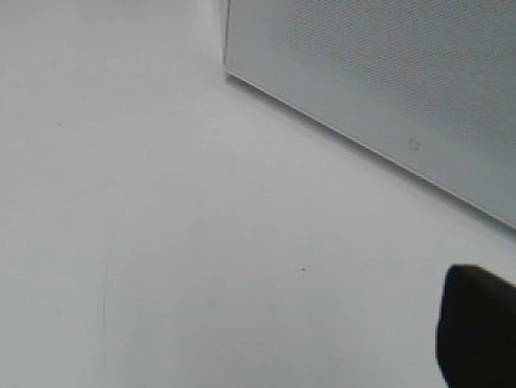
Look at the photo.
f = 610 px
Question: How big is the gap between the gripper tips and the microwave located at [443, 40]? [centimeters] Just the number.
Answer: 32.9

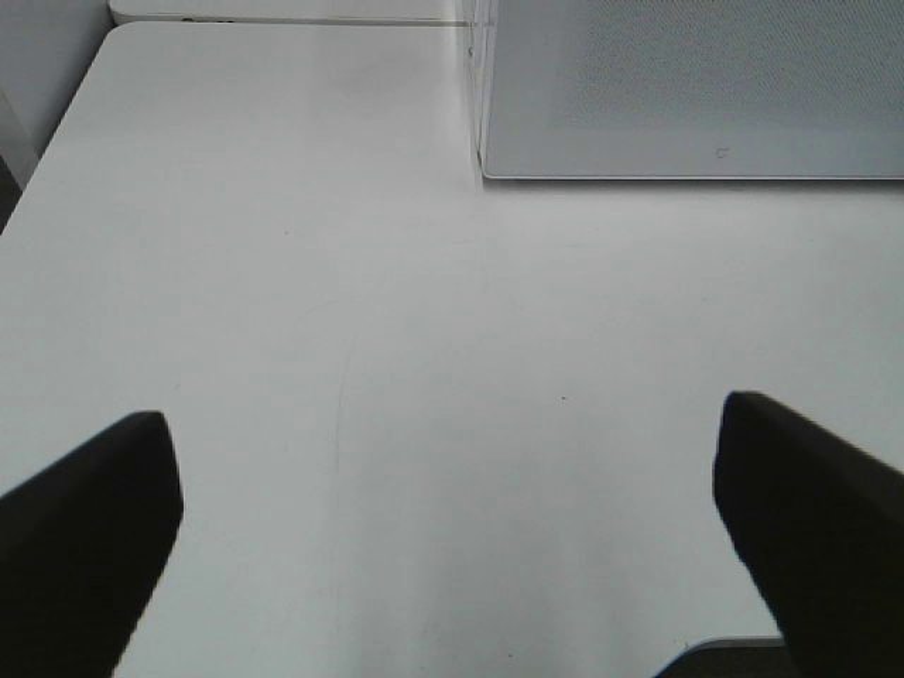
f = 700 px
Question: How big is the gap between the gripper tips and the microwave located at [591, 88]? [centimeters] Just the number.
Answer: 42.9

